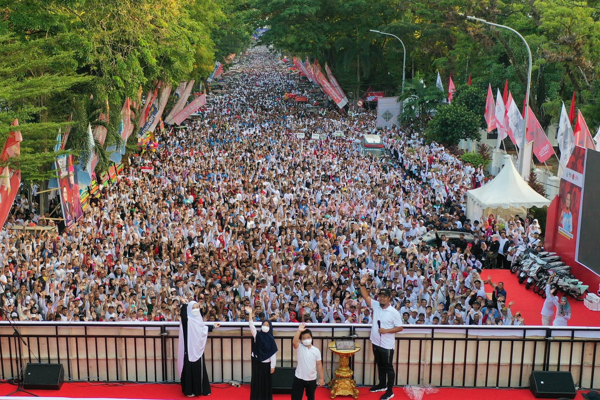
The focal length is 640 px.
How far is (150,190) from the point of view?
21375 mm

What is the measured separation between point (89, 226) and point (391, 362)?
11.1 meters

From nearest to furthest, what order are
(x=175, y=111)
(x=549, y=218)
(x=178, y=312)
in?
(x=178, y=312)
(x=549, y=218)
(x=175, y=111)

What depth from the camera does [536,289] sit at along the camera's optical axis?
14.3m

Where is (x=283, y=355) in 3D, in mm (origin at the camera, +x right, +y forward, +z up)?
(-204, 8047, -1954)

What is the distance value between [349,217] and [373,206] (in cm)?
117

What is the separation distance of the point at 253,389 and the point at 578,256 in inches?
370

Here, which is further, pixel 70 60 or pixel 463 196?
pixel 463 196

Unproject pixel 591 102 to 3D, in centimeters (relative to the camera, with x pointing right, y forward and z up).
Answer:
(1222, 2689, 411)

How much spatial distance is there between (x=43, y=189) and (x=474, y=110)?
2167 cm

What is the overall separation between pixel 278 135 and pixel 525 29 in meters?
14.1

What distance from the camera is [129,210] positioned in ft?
59.9

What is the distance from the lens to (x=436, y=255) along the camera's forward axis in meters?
14.2

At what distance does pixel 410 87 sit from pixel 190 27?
1501cm

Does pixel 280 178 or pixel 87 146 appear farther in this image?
pixel 280 178

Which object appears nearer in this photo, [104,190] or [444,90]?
[104,190]

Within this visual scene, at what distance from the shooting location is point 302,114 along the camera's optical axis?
4722 centimetres

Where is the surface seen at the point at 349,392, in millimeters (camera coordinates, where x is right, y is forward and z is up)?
(580, 7574, -2272)

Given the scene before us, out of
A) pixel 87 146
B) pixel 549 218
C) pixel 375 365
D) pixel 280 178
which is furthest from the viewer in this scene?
pixel 280 178

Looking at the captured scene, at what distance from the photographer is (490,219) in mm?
17422

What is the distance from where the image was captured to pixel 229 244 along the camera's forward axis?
15.7m

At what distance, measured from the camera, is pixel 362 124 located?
4091 centimetres

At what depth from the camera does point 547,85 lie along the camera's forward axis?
31688mm
